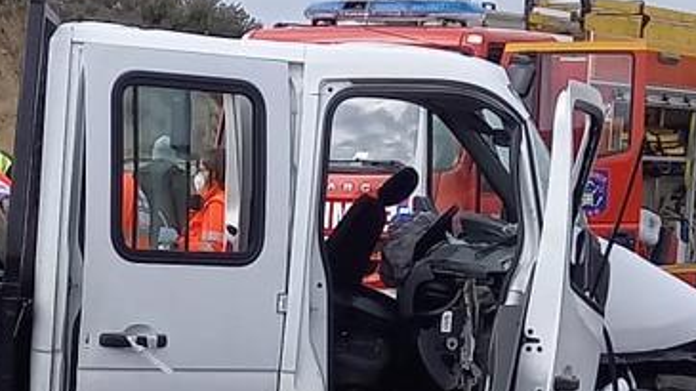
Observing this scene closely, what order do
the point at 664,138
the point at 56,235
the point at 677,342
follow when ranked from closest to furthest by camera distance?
the point at 56,235 < the point at 677,342 < the point at 664,138

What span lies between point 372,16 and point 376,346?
664cm

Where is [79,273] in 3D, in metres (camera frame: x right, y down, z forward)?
(-0.97, 0.28, 5.89)

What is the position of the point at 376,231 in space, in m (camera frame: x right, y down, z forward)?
(0.12, 0.15, 6.78)

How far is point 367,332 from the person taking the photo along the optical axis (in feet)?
21.6

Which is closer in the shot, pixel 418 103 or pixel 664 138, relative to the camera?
pixel 418 103

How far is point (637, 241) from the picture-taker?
11245 millimetres

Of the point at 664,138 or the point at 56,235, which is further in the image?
the point at 664,138

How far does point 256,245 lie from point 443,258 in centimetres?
96

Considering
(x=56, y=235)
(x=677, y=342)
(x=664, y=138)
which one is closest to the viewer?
(x=56, y=235)

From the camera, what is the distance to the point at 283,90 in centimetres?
609

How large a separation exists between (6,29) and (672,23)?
21.1 meters

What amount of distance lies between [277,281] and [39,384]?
949mm

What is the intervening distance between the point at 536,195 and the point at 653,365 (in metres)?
1.07

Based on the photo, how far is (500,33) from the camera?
38.5 feet

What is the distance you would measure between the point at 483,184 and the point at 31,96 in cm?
206

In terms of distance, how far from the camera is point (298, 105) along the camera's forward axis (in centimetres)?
613

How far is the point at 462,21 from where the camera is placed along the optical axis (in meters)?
12.8

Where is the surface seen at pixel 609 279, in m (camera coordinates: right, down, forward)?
(1.02, 0.33, 6.54)

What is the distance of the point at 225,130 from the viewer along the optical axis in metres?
6.14

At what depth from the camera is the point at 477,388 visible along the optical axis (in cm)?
628

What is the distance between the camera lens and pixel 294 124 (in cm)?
612

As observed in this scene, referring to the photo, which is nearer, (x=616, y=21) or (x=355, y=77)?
(x=355, y=77)
